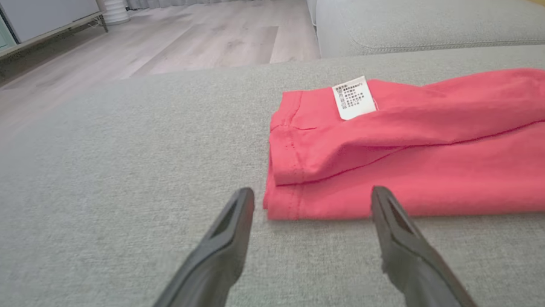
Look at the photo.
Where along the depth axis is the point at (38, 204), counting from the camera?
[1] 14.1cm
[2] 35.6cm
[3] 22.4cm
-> 3
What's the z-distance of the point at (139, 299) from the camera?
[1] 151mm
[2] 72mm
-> 1
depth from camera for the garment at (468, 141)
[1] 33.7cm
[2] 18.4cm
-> 2
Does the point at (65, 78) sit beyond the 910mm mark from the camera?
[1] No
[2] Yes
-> 2
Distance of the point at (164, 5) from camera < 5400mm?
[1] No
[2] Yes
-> 2
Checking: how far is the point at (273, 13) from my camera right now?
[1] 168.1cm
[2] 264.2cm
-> 2
